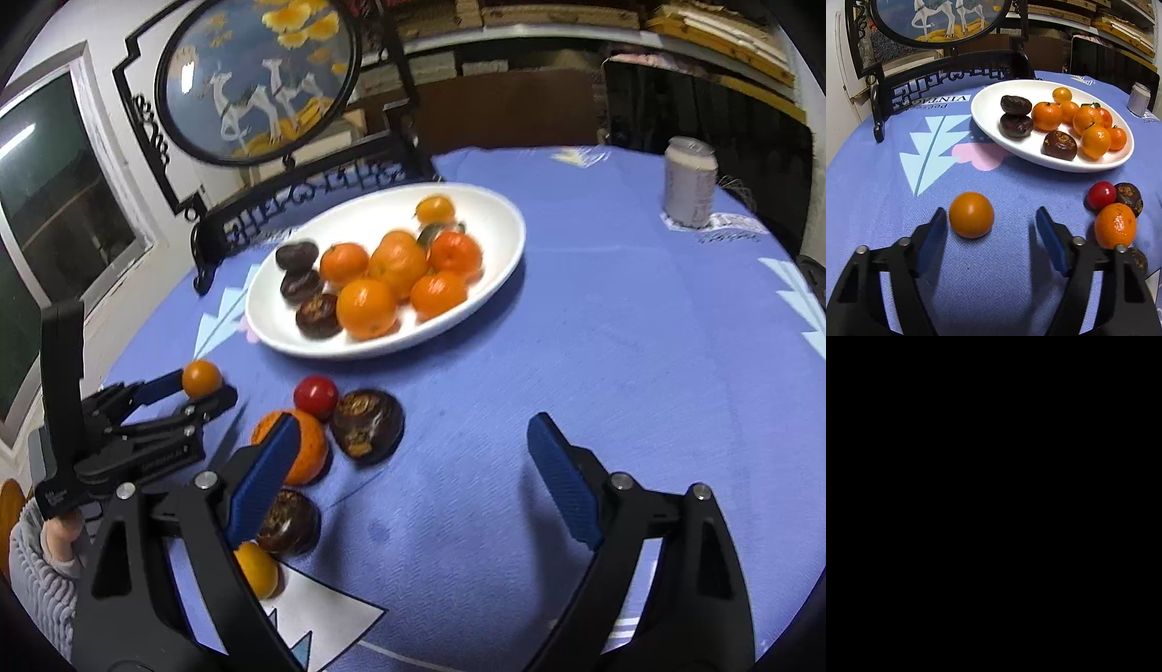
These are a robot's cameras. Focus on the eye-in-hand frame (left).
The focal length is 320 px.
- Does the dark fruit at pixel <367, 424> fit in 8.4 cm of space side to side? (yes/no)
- Yes
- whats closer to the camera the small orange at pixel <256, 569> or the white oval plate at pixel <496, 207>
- The small orange.
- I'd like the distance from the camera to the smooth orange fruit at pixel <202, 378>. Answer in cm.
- Looks like 21.2 cm.
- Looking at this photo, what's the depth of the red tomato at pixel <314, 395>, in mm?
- Looks like 179 mm.
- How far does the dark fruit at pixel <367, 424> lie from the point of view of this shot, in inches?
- Around 6.3 in.
